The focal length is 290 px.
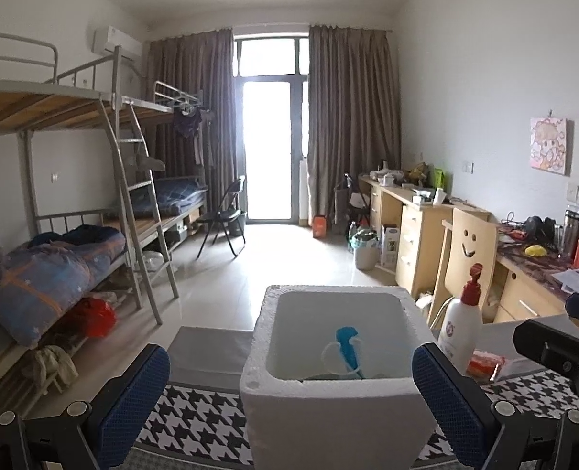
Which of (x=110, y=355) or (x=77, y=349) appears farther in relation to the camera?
(x=110, y=355)

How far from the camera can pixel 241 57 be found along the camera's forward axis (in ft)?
11.350

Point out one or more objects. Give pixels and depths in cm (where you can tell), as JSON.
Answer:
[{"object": "houndstooth cloth", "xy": [202, 410], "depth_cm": 33.9}, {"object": "small red-and-pink packet", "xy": [486, 362], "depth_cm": 36.8}, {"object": "white foam box", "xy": [331, 420], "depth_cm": 19.3}, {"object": "smiley-face chair", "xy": [470, 257]}]

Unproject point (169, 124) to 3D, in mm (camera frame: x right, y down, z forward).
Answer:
(-1583, -1498, 3521)

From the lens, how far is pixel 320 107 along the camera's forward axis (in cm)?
347.1

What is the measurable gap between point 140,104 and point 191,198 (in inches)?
57.14

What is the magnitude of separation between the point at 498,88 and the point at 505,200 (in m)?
0.785

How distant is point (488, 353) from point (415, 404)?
1.216 ft

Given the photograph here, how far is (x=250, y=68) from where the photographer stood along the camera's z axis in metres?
3.509

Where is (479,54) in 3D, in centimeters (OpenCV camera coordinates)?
(140.7, -139.6, 155.6)

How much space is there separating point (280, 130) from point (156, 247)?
7.187 ft

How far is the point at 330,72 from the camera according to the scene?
10.970ft

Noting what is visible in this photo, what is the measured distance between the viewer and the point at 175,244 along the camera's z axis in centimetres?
293.6

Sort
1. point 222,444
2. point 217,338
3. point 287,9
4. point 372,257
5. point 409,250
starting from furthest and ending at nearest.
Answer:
point 287,9, point 372,257, point 409,250, point 217,338, point 222,444

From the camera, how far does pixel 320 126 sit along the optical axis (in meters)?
3.538

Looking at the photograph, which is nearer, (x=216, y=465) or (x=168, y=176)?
(x=216, y=465)

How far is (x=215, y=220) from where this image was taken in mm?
2984

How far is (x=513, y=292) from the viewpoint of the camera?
838mm
